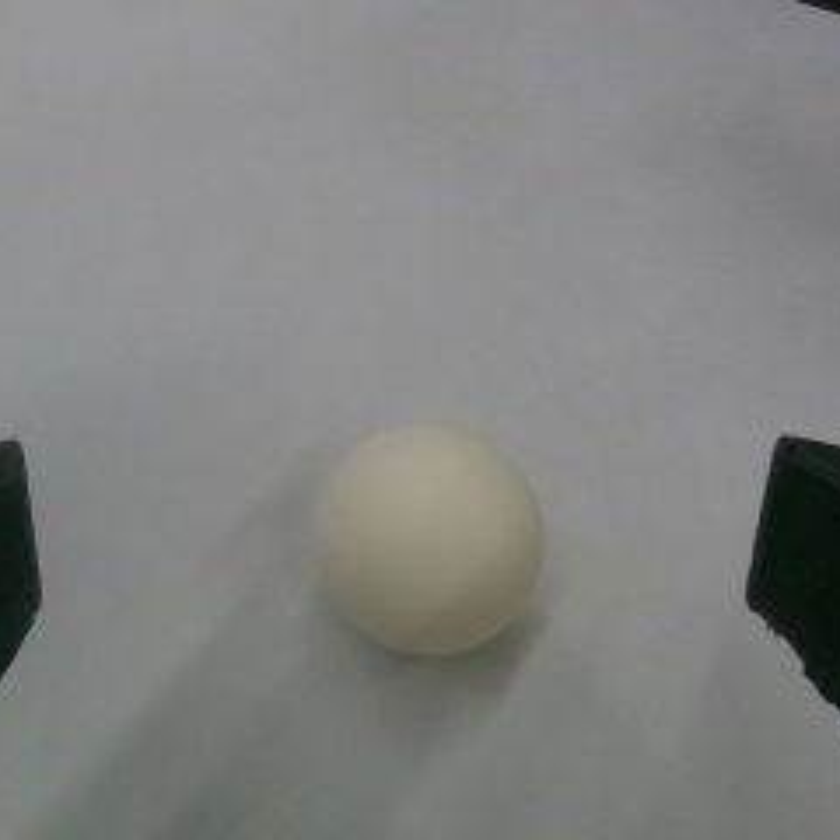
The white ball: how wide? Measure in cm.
3.6 centimeters or so.
